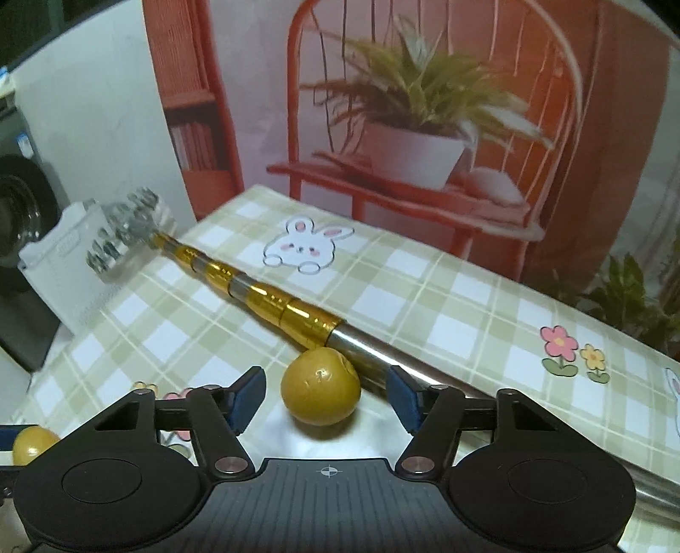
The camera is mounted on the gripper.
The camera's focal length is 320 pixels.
| depth at the spot at x=383, y=45 | 0.30m. |
| depth at the spot at x=406, y=229 | 0.48m. |
| depth at the spot at x=220, y=186 | 0.61m. |
| depth at the spot at x=425, y=64 | 0.30m. |
